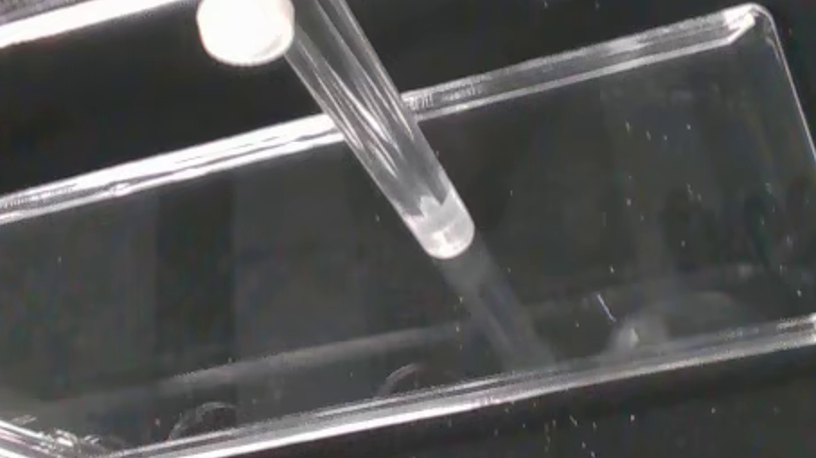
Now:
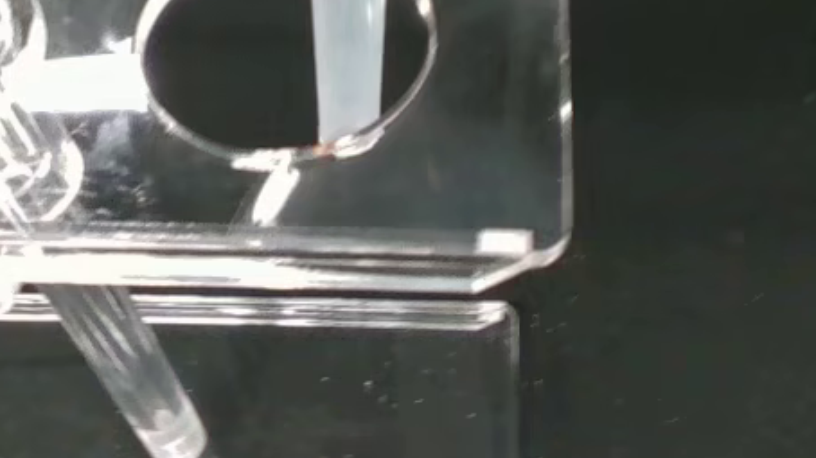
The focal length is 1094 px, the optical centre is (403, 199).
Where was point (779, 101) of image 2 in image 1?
out of view
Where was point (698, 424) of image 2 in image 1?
out of view
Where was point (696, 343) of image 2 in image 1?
out of view
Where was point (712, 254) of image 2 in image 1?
out of view
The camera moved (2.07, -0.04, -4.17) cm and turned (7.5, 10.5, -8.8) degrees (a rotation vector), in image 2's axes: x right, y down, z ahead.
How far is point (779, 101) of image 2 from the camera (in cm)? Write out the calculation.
Match in image 1: out of view, so can't triangulate
Estimated depth ≈ 39.1 cm
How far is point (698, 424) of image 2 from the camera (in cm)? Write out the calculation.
Match in image 1: out of view, so can't triangulate
Estimated depth ≈ 32.8 cm
